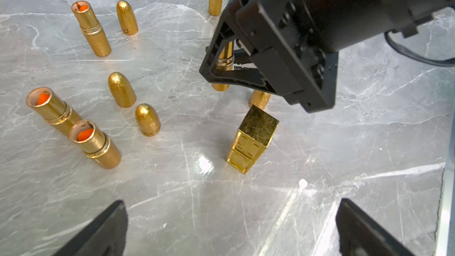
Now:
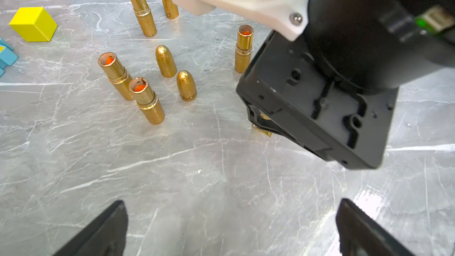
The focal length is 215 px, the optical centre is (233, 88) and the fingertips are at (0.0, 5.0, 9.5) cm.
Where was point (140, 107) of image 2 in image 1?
[87, 154]
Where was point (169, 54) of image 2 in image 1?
[125, 82]
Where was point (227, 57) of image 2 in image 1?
[195, 81]
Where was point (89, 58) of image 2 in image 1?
[21, 85]
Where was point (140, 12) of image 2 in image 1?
[88, 30]
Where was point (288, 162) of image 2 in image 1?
[266, 203]
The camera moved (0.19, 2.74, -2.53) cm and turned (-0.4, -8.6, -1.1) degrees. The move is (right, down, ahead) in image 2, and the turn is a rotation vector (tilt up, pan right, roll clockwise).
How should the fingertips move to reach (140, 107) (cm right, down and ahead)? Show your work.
In image 1: (87, 154)
Lens distortion: small
Corrected for the turn = (87, 154) rotated by (0.4, 8.6, 1.1) degrees = (129, 145)
Disparity in y = 145 - 107 = 38 px
Pixels from centre = 145 - 88 = 57 px
Depth = (focal length * move down - pixels from centre * move ahead) / disparity = (215 * 2.74 - 57 * (-2.53)) / 38 = (589.1 - (-144.21)) / 38 = 733.31 / 38 = 19.3 cm
Right of the camera ≈ -8.3 cm
Down from the camera ≈ 1.5 cm
Offset = (right, down, depth) - fingertips = (-8.3, 1.5, 19.3) - (0.0, 5.0, 9.5) = (-8.3, -3.5, 9.8) cm
Between the fingers? no
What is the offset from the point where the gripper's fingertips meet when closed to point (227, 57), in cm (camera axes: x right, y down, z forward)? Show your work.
In image 1: (195, 81)
Lens distortion: small, but non-square pixels can throw off triangulation
Estimated depth ≈ 28.0 cm
Right of the camera ≈ -0.8 cm
Down from the camera ≈ -3.7 cm
Offset = (right, down, depth) - fingertips = (-0.8, -3.7, 28.0) - (0.0, 5.0, 9.5) = (-0.8, -8.7, 18.5) cm
Between the fingers? no
